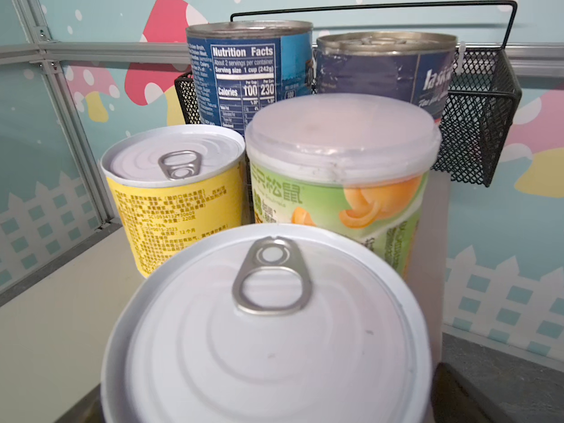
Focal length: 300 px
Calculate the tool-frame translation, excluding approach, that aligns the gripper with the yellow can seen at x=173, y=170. The alignment correction needed for the yellow can seen at x=173, y=170 in the gripper's frame is 54 mm to the left and 38 mm up.
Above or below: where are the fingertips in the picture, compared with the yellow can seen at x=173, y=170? The fingertips appear below the yellow can seen at x=173, y=170 in the picture.
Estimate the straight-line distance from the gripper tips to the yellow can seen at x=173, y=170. About 106 mm straight-line.
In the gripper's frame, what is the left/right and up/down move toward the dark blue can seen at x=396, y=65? It's 54 mm to the right and 82 mm up in the gripper's frame.
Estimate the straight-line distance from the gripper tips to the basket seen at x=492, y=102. About 272 mm straight-line.
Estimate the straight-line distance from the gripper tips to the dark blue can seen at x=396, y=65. About 136 mm straight-line.
